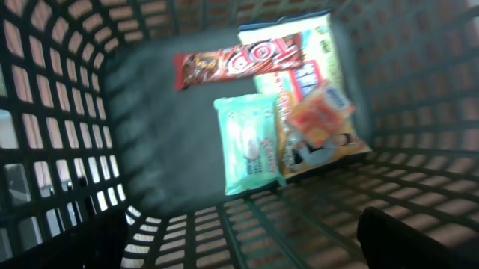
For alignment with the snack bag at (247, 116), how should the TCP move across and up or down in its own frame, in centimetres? 0.8 centimetres right, 4.3 centimetres down
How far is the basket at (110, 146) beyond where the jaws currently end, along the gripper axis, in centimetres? 17.9 centimetres
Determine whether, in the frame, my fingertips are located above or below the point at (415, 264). above
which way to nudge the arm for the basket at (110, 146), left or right left
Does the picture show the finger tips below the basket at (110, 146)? yes
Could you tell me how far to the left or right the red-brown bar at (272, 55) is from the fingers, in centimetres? 4.1 centimetres right
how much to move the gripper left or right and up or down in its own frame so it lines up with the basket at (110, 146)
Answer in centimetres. 15.4 centimetres left, 6.5 centimetres down
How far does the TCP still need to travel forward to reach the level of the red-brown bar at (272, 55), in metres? 0.265 metres
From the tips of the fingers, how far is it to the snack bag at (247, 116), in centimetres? 22.2 centimetres
